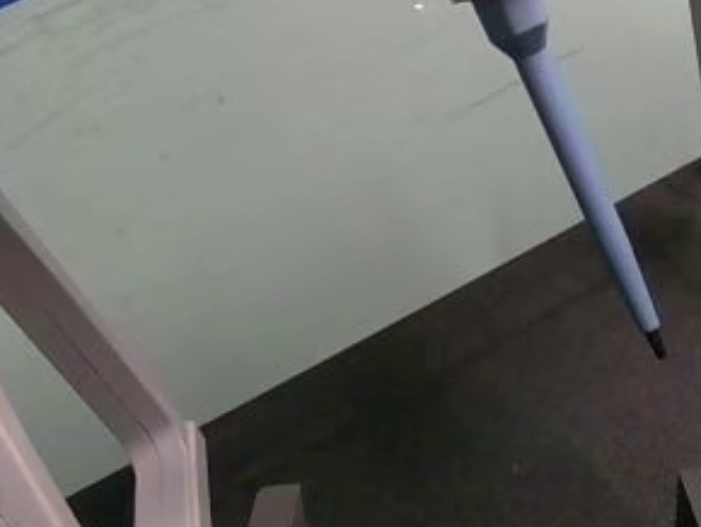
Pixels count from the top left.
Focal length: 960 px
Question: Pixel (105, 395) further away than pixel (554, 373)? True or false?
Answer: true

Question: How long would a straight line from pixel (105, 395) to pixel (576, 400) be? Reply in plain English.
Answer: Approximately 199 mm.

Question: If I'm looking through this camera, how far away is pixel (78, 387)? Reply in plain English.
Answer: Its depth is about 415 mm.

Question: Checking: how far is pixel (569, 291) from pixel (574, 143)? Reply in plain English.
Answer: Around 143 mm, point to point.

Question: Given pixel (574, 143) and pixel (678, 148), return the one farther from the camera. Reply in plain English.
Answer: Farther: pixel (678, 148)

Question: Any idea how far pixel (678, 148) is from pixel (78, 387)? Reply in plain English.
Answer: About 567 mm apart.

